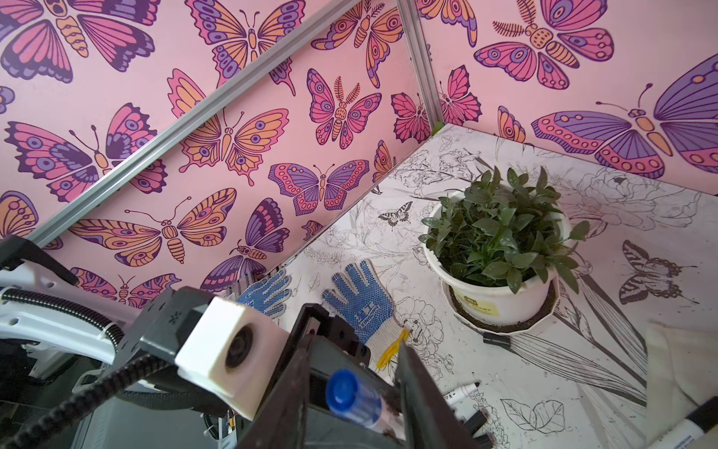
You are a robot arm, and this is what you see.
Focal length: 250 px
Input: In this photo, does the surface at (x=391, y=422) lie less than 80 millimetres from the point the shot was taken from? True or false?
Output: False.
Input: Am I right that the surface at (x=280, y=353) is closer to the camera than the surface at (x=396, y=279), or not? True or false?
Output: True.
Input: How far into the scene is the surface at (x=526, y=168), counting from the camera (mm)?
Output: 526 millimetres.
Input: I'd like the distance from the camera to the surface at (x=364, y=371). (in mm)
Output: 154 millimetres.
